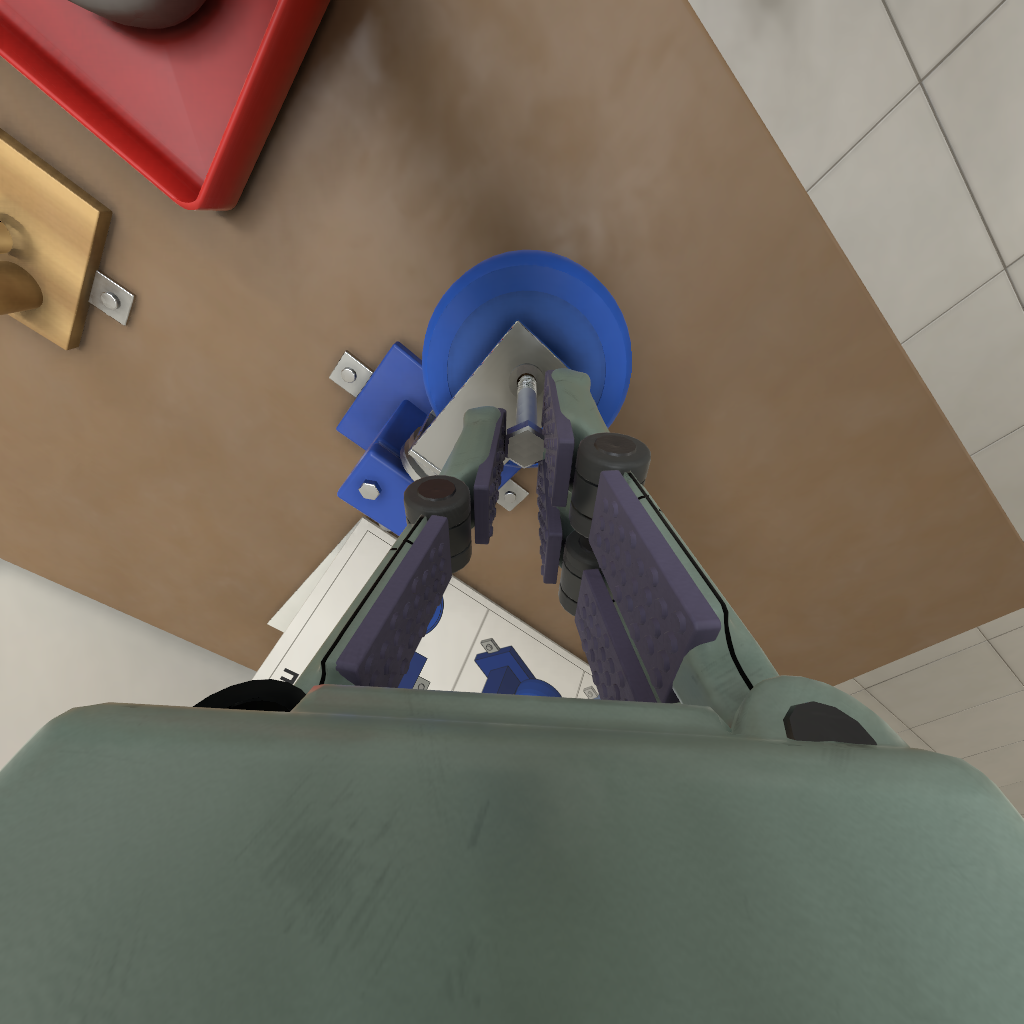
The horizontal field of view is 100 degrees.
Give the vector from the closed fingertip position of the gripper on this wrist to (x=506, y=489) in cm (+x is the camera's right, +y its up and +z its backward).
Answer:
(-0.7, 0.2, -20.6)

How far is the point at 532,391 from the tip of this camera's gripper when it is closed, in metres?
0.05

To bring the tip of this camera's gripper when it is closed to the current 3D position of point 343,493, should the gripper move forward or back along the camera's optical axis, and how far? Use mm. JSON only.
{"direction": "forward", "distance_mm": 111}

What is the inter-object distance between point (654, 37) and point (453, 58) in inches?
3.68

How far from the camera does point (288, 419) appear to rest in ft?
1.03

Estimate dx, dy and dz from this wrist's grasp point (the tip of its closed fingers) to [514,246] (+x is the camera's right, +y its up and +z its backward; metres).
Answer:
(-0.002, 0.137, -0.116)

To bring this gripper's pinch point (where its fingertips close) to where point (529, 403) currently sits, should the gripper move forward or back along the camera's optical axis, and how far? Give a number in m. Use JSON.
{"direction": "forward", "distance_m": 0.029}

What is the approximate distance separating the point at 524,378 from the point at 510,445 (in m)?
0.06

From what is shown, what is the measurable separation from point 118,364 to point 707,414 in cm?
41.0

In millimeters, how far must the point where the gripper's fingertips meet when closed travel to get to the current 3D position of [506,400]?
74

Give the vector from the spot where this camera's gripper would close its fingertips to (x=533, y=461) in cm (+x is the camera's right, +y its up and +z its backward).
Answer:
(0.4, 0.0, -0.9)

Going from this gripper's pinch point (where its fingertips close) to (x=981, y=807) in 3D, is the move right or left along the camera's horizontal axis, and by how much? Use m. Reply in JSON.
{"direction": "right", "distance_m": 0.034}

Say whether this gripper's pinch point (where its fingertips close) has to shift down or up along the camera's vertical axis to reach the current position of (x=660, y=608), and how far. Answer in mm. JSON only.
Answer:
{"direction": "down", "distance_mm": 29}

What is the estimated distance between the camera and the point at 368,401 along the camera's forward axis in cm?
29.3

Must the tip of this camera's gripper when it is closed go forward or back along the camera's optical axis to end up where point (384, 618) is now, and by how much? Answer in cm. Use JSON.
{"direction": "back", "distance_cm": 6.2}

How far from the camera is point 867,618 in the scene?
16.00 inches

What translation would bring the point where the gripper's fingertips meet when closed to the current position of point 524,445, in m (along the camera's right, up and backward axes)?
(0.001, 0.005, -0.006)

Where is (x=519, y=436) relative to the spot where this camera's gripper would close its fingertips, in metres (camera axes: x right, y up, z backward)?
(-0.001, 0.007, -0.004)

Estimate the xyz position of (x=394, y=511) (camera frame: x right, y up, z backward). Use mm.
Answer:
(-68, 0, -246)

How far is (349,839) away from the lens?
0.100 ft
